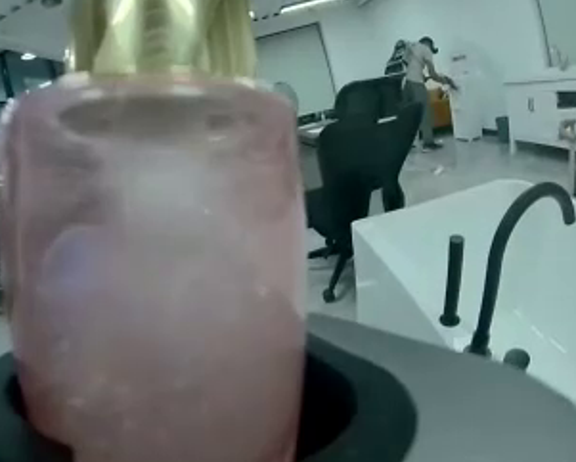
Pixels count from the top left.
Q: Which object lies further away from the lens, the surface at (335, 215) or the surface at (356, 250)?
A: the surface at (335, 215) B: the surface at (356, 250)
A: A
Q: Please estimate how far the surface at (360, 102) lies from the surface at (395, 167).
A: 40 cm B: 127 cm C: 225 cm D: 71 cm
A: A
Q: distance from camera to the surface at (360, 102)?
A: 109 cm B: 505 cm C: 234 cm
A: A
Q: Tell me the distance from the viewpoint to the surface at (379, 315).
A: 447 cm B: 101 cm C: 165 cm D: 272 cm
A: B
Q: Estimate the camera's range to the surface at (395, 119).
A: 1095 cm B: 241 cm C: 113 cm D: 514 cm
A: C
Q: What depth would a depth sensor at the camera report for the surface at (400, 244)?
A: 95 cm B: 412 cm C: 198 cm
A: A
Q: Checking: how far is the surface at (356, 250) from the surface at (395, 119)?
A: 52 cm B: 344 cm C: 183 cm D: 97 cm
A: A
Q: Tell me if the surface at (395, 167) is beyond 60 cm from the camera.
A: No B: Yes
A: B
